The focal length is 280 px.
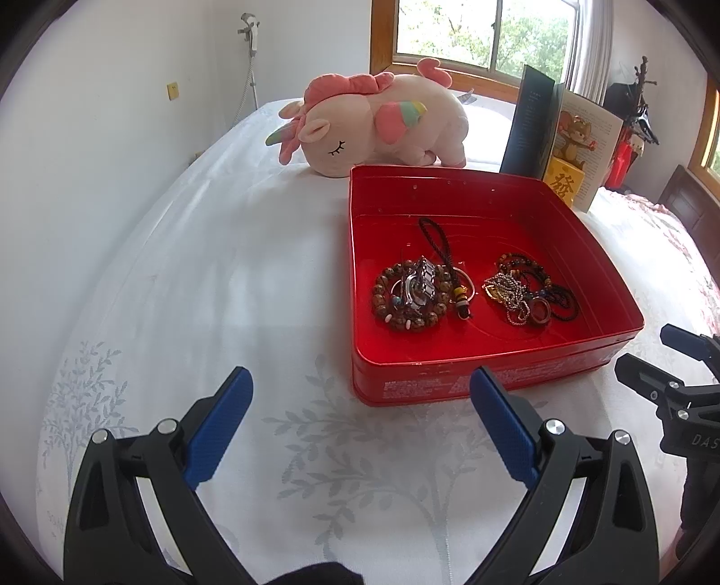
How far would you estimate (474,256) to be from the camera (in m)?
0.281

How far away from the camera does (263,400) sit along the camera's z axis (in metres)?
0.185

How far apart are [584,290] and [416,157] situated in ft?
1.030

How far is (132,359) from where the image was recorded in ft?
0.656

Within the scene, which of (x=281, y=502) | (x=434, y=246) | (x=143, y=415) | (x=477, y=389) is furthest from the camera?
(x=434, y=246)

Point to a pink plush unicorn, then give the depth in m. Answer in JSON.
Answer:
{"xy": [373, 123], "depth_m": 0.322}

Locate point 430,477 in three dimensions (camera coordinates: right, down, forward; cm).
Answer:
(4.6, 11.9, 15.0)

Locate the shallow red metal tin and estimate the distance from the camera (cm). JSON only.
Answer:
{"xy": [480, 346], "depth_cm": 21.3}

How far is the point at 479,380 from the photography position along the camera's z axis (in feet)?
0.311

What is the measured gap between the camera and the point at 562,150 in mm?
309

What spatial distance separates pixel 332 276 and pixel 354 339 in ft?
0.419

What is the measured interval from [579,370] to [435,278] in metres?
0.159

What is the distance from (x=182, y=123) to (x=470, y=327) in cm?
156.2

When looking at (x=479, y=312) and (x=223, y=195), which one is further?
(x=223, y=195)

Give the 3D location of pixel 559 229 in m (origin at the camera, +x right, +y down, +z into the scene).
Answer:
(0.236, -0.080, 0.262)

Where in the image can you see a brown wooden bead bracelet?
[407, 299]

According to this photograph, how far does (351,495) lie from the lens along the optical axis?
144 mm

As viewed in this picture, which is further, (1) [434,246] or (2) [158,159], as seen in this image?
(2) [158,159]

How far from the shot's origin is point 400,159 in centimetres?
40.6

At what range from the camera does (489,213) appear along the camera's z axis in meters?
0.322

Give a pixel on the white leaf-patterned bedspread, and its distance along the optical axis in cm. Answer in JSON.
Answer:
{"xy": [189, 279], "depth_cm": 26.5}
